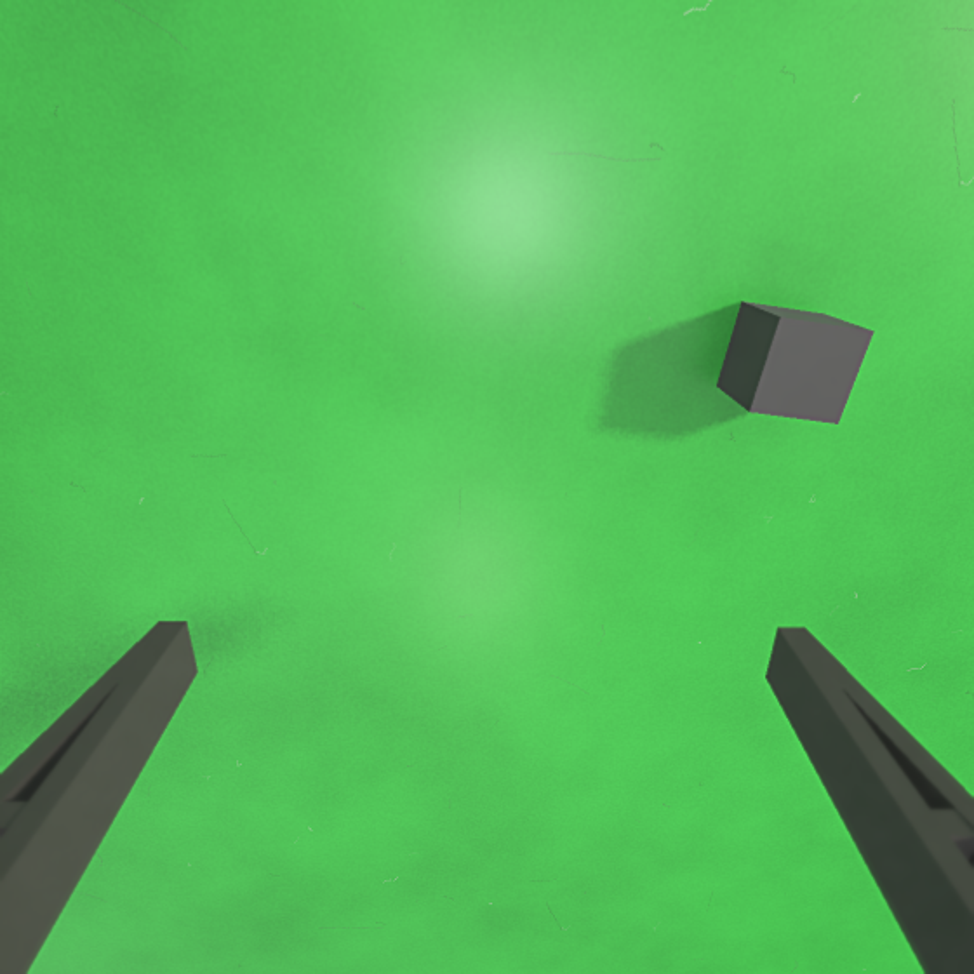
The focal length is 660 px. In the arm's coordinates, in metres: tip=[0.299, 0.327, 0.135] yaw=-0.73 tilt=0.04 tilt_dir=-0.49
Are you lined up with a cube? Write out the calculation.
Cube: at (792, 362)
Where the gripper would land: (474, 474)
Gap right in the picture ≈ 0.055 m
Gap up in the picture ≈ 0.029 m
Picture right, in the arm's axes = (cos(yaw), sin(yaw)) = (cos(-0.73), sin(-0.73)) = (0.745, -0.667)
Picture up, in the arm's axes = (-sin(yaw), cos(yaw)) = (0.667, 0.745)
Move = gap right · picture right + gap up · picture up = 0.055 · (0.745, -0.667) + 0.029 · (0.667, 0.745) = (0.060, -0.015) m
Target = tip + move = (0.299, 0.327) + (0.060, -0.015) = (0.359, 0.312) m
Distance to move = √(0.060² + (-0.015)²) = 0.062 m
Lined up (within 0.02 m)? 0.062 ≥ 0.02, so no
